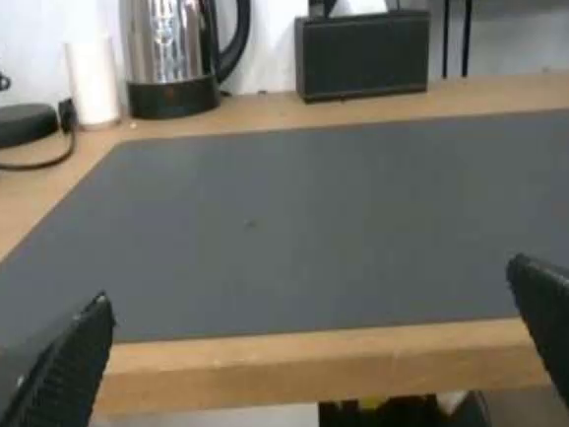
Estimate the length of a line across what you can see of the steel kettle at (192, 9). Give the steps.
Actual span ≈ 19.9 cm
Endpoints: (120, 9), (250, 9)
Span in the image = 250 − 120 = 130 px
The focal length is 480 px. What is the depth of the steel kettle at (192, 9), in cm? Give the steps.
Depth = focal length × actual span ÷ span in the image = 480 × 19.9 ÷ 130 = 73.5 cm
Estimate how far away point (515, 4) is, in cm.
271.1
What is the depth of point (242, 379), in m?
0.242
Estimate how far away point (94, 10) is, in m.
0.828
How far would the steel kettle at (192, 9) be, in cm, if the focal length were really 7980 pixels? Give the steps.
Depth = focal length × actual span ÷ span in the image = 7980 × 19.9 ÷ 130 = 1221.6 cm
